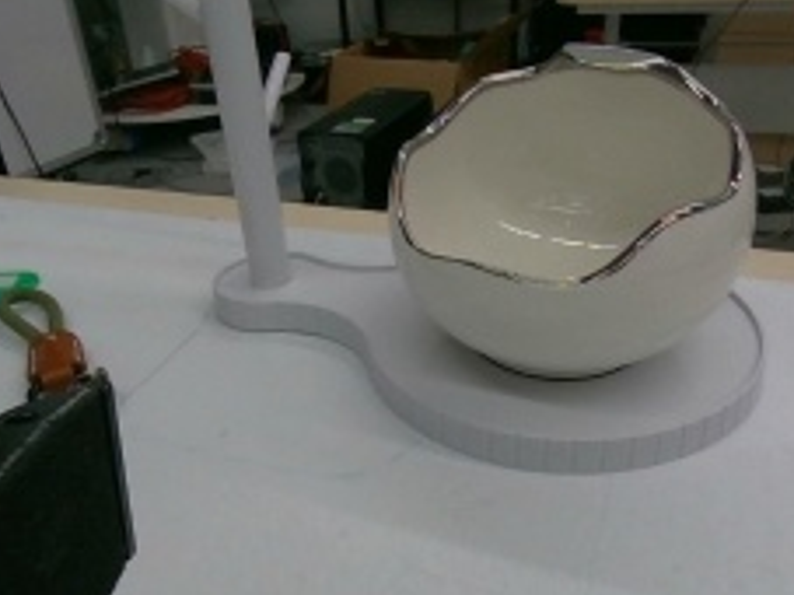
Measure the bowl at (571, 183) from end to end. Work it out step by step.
True size ≈ 12.4 cm
Edges: (407, 279), (747, 149)
Apparent size = √((747 - 407)² + (279 - 149)²) = 364 px
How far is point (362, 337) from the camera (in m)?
0.33
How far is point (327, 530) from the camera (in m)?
0.25
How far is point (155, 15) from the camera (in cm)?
260.9
